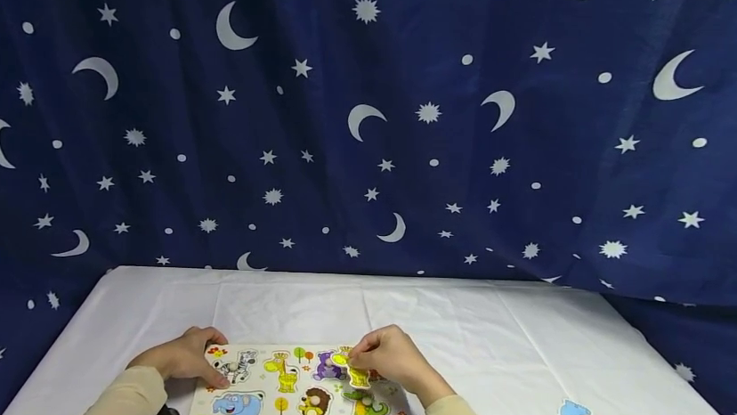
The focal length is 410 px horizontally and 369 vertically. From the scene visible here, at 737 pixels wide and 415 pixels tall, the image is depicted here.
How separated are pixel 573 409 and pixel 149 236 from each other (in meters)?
0.755

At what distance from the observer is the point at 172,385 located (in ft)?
1.750

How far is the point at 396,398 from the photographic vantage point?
1.912ft

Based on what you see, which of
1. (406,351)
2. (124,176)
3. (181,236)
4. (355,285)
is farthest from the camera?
(355,285)

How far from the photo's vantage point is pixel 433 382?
0.484 meters

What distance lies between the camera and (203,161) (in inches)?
25.89

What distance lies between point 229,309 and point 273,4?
53.5 centimetres

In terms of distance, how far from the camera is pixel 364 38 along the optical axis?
1.820 ft

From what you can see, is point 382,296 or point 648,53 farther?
point 382,296

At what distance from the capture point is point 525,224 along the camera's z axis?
0.762 metres

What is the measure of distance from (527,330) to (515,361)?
9.1cm

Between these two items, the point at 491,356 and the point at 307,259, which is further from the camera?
the point at 307,259

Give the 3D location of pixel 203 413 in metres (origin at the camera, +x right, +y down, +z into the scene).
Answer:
(-0.217, 0.299, 0.513)

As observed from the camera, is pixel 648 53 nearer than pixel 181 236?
Yes

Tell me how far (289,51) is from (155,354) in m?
0.474

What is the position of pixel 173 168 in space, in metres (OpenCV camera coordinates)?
(-0.326, -0.073, 0.657)

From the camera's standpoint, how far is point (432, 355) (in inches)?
26.64

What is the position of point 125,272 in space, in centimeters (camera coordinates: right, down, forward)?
(-46.6, 13.8, 73.9)

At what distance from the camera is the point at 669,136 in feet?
1.979

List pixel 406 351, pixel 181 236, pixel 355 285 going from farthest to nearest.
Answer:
pixel 355 285 > pixel 181 236 > pixel 406 351

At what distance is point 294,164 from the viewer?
68.0 cm

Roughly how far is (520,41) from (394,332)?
47.0cm

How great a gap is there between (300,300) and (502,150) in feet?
1.482
